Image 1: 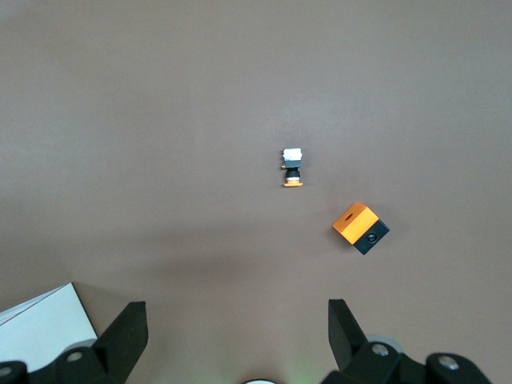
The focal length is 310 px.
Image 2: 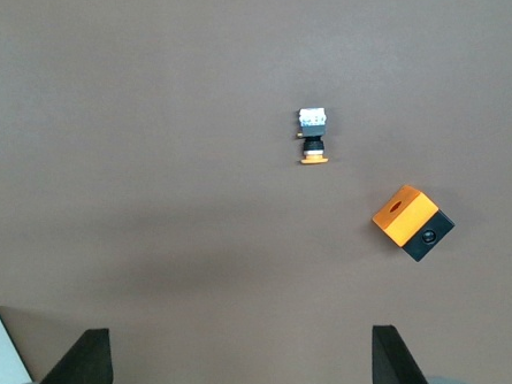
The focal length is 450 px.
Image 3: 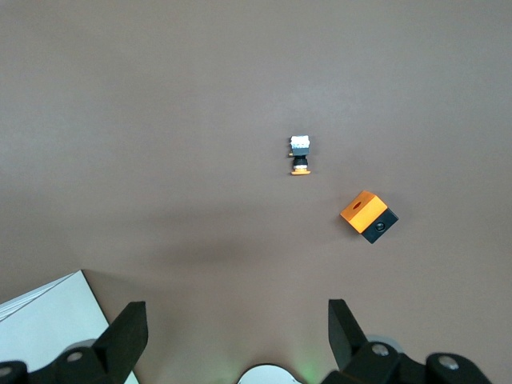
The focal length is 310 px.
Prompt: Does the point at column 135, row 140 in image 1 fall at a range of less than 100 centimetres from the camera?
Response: Yep.

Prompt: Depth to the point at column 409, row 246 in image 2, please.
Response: 58.3 centimetres from the camera.

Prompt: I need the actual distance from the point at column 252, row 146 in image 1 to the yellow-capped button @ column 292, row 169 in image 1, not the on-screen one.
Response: 9.7 centimetres or so.

